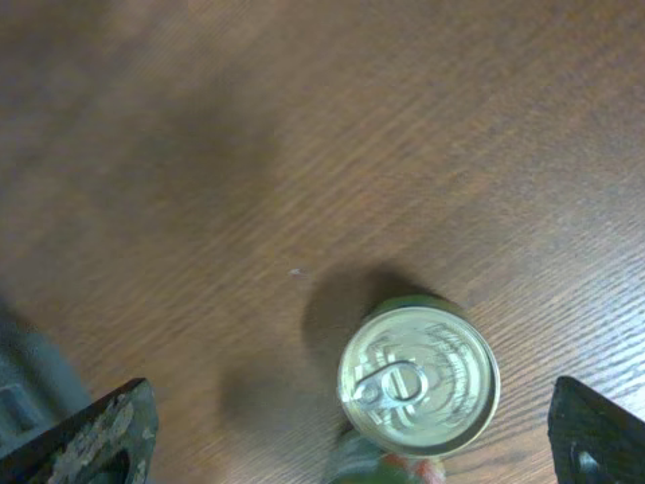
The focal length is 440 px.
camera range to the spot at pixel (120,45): 26.2cm
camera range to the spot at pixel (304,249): 24.9cm
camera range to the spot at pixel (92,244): 28.1cm
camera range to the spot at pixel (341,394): 21.6cm
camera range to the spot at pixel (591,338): 21.7cm
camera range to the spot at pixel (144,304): 27.7cm
